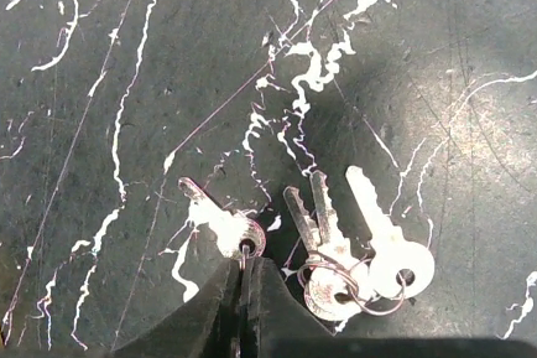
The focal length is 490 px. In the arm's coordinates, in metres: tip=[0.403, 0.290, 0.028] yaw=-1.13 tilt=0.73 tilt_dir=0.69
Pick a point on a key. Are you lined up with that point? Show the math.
Key: pixel (225, 226)
Spot straight below the gripper: (250, 257)
Error right in the picture: about -0.008 m
Error up in the picture: about 0.011 m
Picture right, in the arm's axes = (cos(yaw), sin(yaw)) = (cos(-1.13), sin(-1.13)) = (0.427, -0.904)
Picture up, in the arm's axes = (-sin(yaw), cos(yaw)) = (0.904, 0.427)
Move = error right * picture right + error up * picture up = -0.008 * (0.427, -0.904) + 0.011 * (0.904, 0.427) = (0.007, 0.012) m
New position = tip + move = (0.403, 0.290) + (0.007, 0.012) = (0.410, 0.302) m
Distance to move = sqrt(0.007^2 + 0.012^2) = 0.014 m
Lined up (within 0.02 m)? 0.014 < 0.02, so yes
